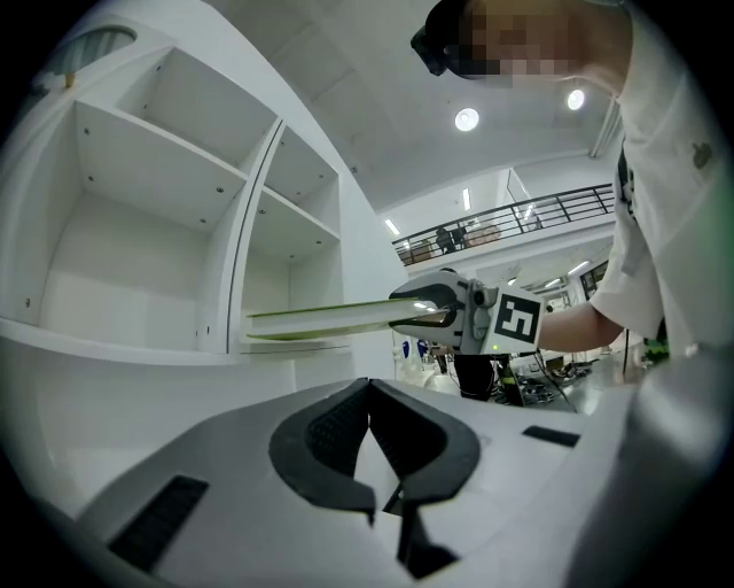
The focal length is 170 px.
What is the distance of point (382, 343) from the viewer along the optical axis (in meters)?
1.09

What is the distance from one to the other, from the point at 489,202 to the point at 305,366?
5.58 metres

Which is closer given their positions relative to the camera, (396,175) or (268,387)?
(268,387)

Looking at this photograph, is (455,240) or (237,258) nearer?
(237,258)

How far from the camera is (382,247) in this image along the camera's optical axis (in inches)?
61.84

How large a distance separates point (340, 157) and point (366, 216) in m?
0.58

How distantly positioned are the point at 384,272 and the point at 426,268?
93.70 inches

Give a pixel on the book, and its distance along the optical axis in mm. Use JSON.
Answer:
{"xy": [321, 323], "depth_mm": 216}

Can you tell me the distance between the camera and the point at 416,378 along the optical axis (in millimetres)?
1238

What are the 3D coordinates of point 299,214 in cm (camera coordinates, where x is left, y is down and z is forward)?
(15.8, -18.6, 37.1)

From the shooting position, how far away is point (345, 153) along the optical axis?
3561 mm

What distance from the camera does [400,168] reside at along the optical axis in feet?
12.09

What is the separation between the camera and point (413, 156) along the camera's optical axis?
3456 mm

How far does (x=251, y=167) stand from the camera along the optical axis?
26.3cm

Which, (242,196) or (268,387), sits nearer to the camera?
(242,196)

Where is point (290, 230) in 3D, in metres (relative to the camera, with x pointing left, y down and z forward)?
(0.201, -0.165, 0.418)

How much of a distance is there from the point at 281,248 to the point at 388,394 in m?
0.52

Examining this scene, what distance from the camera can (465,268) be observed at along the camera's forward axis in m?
3.24
